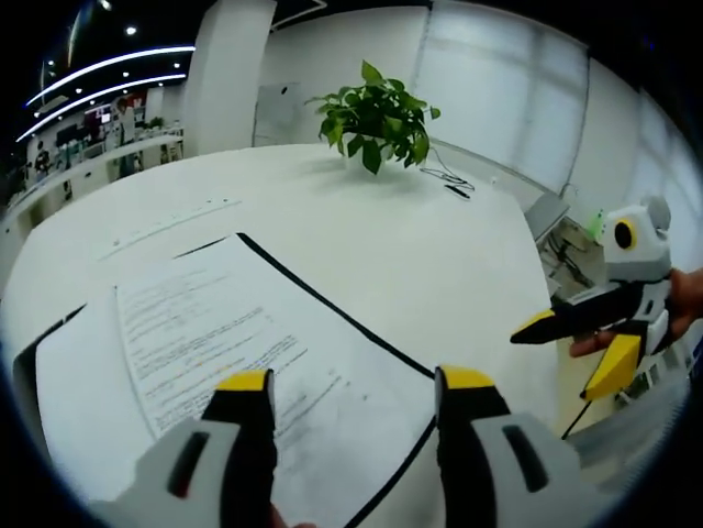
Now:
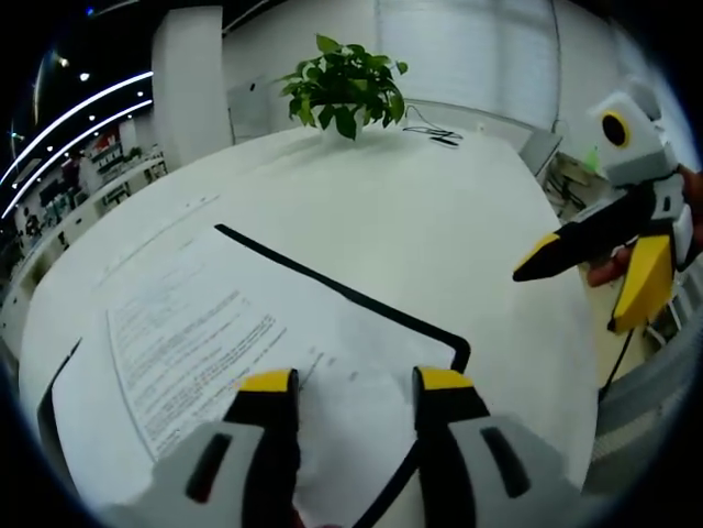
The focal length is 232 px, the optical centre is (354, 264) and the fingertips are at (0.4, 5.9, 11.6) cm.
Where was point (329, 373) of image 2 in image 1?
[344, 393]
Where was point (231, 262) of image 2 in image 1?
[253, 275]
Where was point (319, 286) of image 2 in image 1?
[337, 318]
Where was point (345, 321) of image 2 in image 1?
[359, 353]
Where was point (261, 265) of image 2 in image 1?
[283, 285]
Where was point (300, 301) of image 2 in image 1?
[320, 328]
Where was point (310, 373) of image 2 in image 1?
[327, 391]
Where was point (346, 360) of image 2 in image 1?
[358, 384]
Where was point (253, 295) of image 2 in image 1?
[274, 312]
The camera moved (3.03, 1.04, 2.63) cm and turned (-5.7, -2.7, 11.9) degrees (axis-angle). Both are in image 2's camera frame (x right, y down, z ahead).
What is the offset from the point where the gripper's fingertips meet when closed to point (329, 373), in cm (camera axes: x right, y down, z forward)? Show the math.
Same point in image 1: (344, 393)
Lens distortion: too large to triangulate
Estimated depth ≈ 12.2 cm
Right of the camera ≈ -1.4 cm
Down from the camera ≈ 6.2 cm
From the fingertips = (right, down, depth) − fingertips = (-1.4, 6.2, 12.2) − (0.4, 5.9, 11.6) = (-1.8, 0.3, 0.6) cm
Between the fingers? maybe
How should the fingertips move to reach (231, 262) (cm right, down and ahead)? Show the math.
Same point in image 1: (253, 275)
Lens distortion: too large to triangulate
Estimated depth ≈ 20.3 cm
Right of the camera ≈ -11.9 cm
Down from the camera ≈ -0.2 cm
From the fingertips = (right, down, depth) − fingertips = (-11.9, -0.2, 20.3) − (0.4, 5.9, 11.6) = (-12.3, -6.1, 8.7) cm
Between the fingers? no
